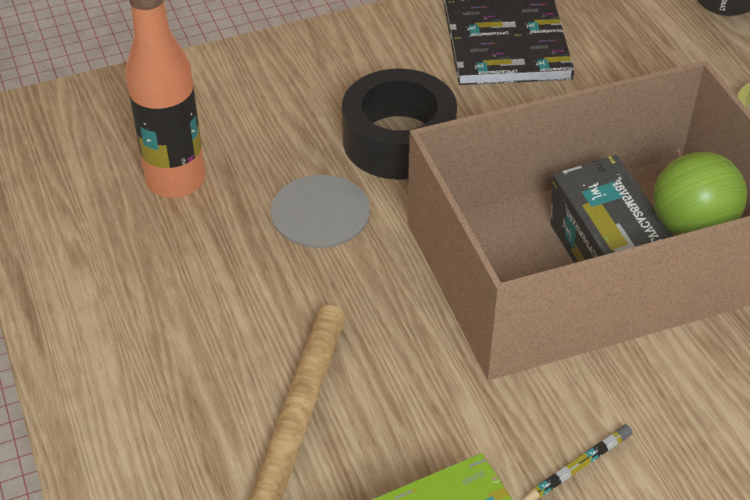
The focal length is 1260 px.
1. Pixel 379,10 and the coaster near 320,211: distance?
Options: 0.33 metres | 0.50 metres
0.33 metres
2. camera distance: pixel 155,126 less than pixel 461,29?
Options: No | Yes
Yes
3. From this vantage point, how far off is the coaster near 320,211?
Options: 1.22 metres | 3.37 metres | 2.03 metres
1.22 metres
